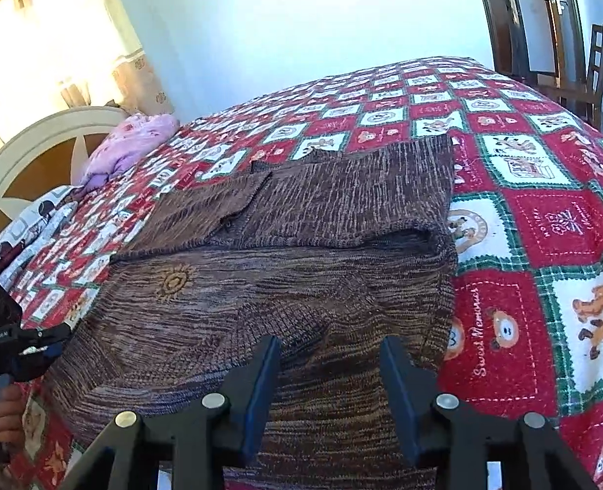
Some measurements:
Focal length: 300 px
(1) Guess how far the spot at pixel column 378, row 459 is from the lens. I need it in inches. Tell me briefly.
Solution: The z-distance from the camera to the spot at pixel column 378, row 459 is 4.4 inches.
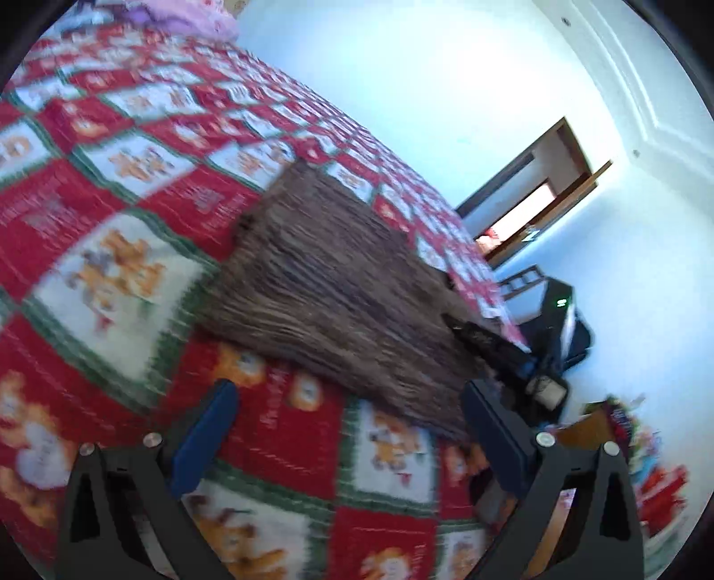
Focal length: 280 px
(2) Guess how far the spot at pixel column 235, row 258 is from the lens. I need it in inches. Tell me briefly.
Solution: The z-distance from the camera to the spot at pixel column 235, row 258 is 5.5 inches.
